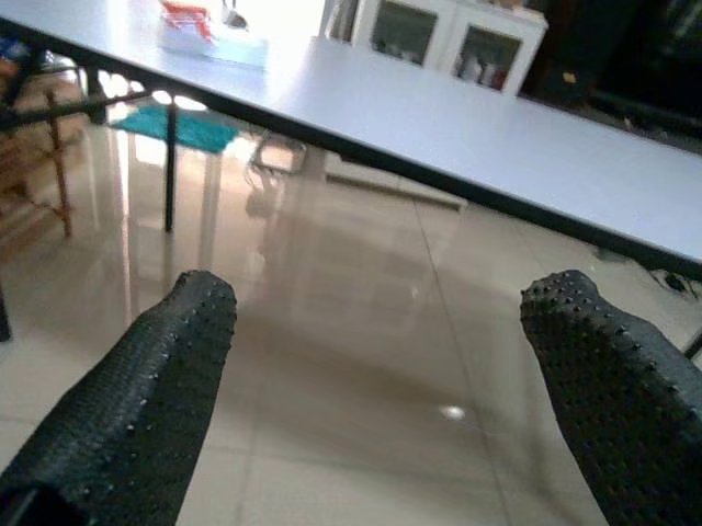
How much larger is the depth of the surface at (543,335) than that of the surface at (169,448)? 3 cm
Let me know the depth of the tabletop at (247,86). 55 cm
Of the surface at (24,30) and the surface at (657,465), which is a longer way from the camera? the surface at (24,30)
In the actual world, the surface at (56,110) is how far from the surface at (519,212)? 88 cm
